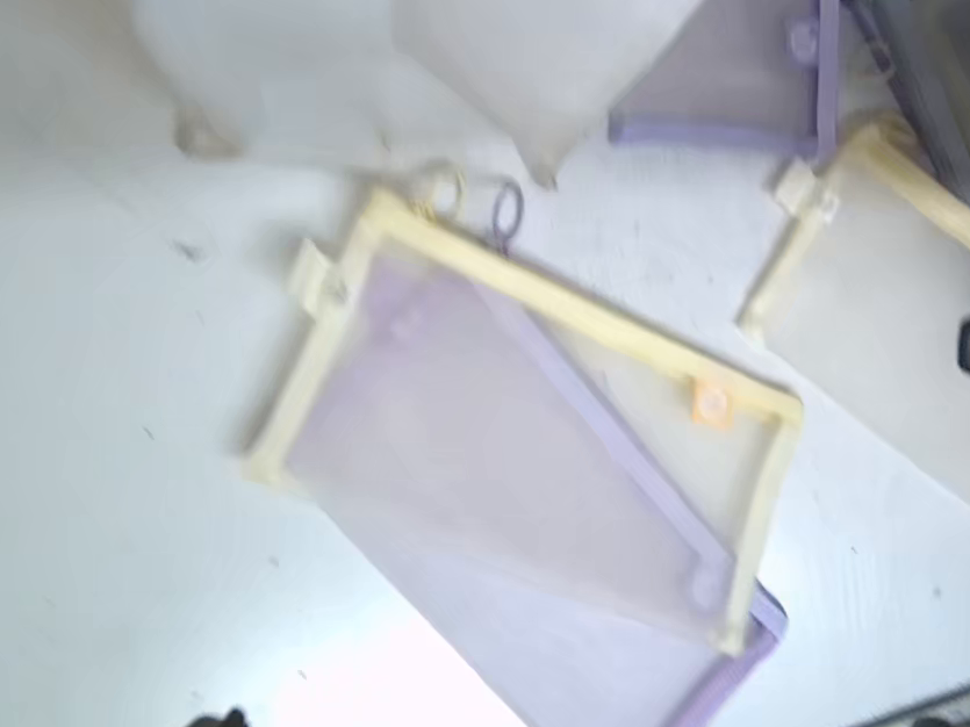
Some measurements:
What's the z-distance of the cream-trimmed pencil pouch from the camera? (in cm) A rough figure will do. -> 35 cm
